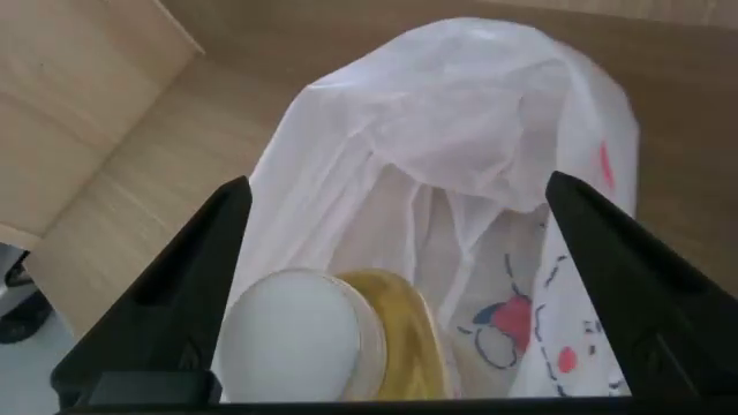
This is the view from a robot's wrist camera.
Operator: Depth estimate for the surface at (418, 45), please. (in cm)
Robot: ~17.8cm
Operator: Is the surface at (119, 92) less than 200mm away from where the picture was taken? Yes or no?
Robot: no
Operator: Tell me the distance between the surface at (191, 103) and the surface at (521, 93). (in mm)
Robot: ~398mm
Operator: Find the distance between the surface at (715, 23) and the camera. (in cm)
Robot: ~25.1cm
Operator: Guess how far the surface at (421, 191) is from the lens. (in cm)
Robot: ~25.7cm
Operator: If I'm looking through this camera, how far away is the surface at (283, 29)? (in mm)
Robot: ~460mm
